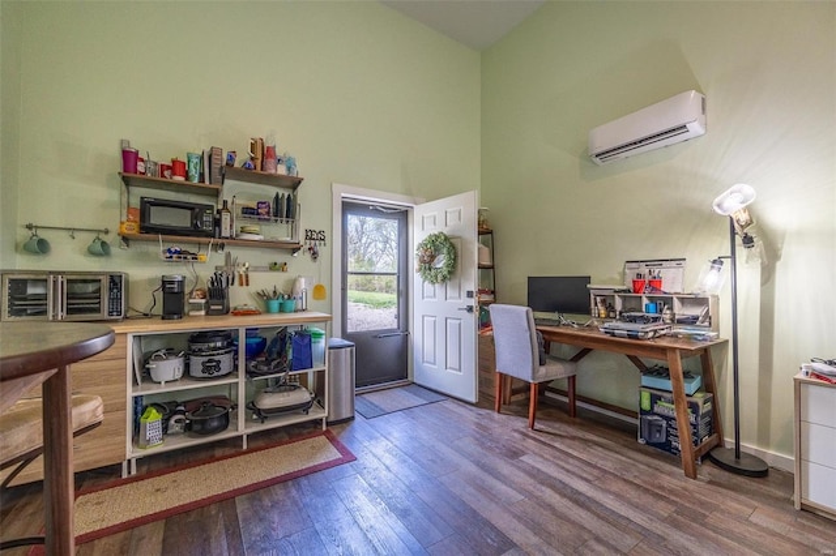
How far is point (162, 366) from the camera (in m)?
2.264
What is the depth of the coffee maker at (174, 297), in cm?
240.6
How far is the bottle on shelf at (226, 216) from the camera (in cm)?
267.3
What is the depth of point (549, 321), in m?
3.224
